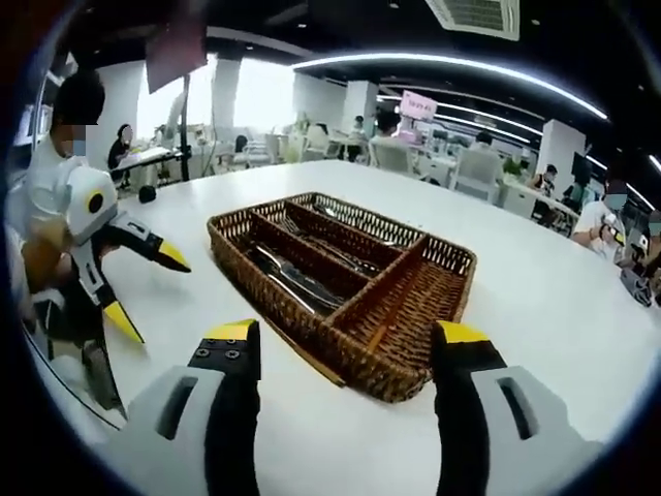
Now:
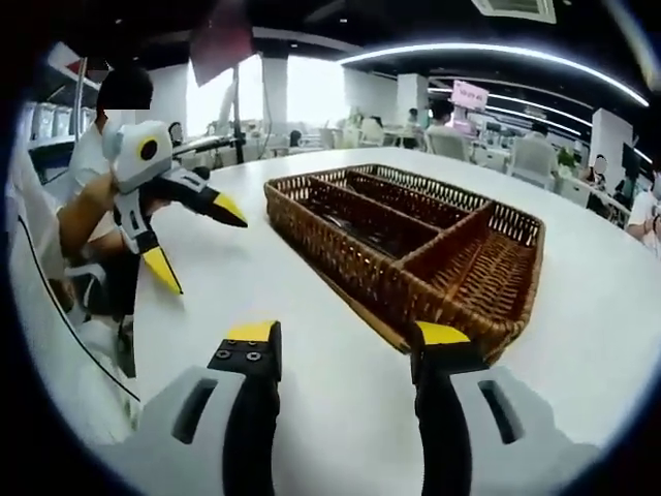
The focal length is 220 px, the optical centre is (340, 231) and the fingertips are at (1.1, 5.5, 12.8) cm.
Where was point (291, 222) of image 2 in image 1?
[234, 266]
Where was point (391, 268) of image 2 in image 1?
[323, 325]
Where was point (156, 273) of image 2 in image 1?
[118, 326]
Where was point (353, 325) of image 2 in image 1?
[296, 365]
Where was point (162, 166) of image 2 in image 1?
[109, 214]
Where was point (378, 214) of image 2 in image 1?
[314, 257]
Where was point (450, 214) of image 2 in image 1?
[383, 251]
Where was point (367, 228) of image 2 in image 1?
[304, 269]
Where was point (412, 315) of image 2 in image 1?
[344, 359]
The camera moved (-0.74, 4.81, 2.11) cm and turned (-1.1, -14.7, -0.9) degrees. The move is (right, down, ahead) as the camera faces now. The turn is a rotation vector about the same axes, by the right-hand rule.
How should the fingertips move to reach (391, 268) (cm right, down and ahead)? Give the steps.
Same point in image 1: (323, 325)
Lens distortion: too large to triangulate
Depth by eye ~ 14.4 cm
Right of the camera = (x - centre x) * depth / focal length = (391 - 340) * 14.4 / 220 = 3.3 cm
Down from the camera = (y - centre y) * depth / focal length = (268 - 231) * 14.4 / 220 = 2.4 cm
Offset = (right, down, depth) - fingertips = (3.3, 2.4, 14.4) - (1.1, 5.5, 12.8) = (2.2, -3.1, 1.6) cm
Would closing now pinch that exact spot? no
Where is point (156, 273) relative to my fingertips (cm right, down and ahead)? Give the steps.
Same point in image 1: (118, 326)
Lens distortion: too large to triangulate
Depth by eye ~ 13.4 cm
Right of the camera ~ -15.7 cm
Down from the camera ~ 3.6 cm
Offset = (right, down, depth) - fingertips = (-15.7, 3.6, 13.4) - (1.1, 5.5, 12.8) = (-16.8, -1.9, 0.6) cm
Would closing now pinch that exact spot? no
